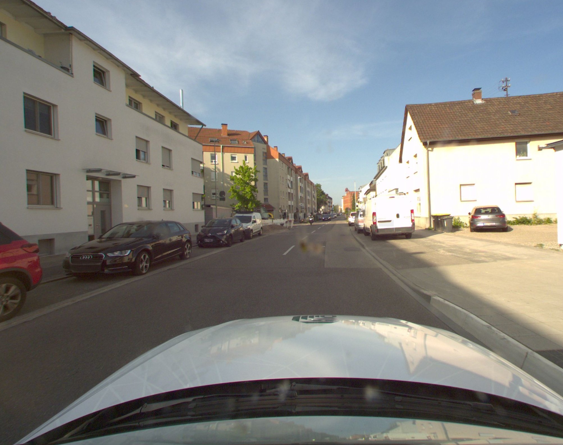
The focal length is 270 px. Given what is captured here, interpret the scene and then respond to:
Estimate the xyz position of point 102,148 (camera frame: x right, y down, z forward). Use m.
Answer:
(-8.47, -3.52, 13.96)

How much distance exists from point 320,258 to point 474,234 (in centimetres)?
904

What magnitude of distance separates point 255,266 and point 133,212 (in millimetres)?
10802

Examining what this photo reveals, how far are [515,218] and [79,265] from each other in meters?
22.5

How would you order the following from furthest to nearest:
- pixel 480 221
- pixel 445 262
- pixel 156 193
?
pixel 156 193
pixel 480 221
pixel 445 262

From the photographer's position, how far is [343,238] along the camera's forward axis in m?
16.6

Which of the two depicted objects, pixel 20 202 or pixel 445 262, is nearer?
pixel 445 262

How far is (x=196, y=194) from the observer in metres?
23.3

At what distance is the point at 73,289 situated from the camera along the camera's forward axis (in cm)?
645

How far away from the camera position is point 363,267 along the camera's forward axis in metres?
7.47

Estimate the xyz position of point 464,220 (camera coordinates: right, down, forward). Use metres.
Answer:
(12.62, -0.14, 17.45)

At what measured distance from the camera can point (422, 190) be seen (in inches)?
738

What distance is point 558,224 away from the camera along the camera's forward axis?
23.9ft

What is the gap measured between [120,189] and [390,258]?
13849mm

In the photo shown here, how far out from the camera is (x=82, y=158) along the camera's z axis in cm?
1297

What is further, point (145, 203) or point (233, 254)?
point (145, 203)

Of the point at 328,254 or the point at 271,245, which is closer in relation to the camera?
the point at 328,254

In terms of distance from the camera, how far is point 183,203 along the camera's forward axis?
69.1ft

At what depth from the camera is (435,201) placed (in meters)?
17.9

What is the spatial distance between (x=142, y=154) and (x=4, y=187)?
763cm

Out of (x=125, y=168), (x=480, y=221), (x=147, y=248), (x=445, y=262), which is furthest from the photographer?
(x=125, y=168)

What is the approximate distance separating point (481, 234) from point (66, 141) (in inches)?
765

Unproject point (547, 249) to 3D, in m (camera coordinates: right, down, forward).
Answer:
(8.05, 0.81, 7.42)
